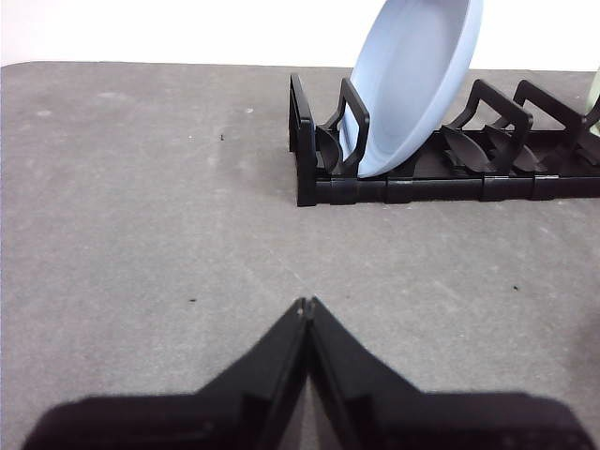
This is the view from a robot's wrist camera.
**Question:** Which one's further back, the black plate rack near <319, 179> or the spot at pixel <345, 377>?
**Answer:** black plate rack near <319, 179>

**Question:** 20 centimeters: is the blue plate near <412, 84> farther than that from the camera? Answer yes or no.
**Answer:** yes

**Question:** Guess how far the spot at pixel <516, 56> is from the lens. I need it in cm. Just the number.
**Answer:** 69.7

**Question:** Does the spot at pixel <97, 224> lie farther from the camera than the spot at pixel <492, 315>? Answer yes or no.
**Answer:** yes

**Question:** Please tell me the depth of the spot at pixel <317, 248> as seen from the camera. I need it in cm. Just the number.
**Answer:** 31.5

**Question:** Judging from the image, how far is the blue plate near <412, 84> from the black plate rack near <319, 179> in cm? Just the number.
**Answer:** 11.4

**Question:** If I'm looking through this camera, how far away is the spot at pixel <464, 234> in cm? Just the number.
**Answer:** 33.9

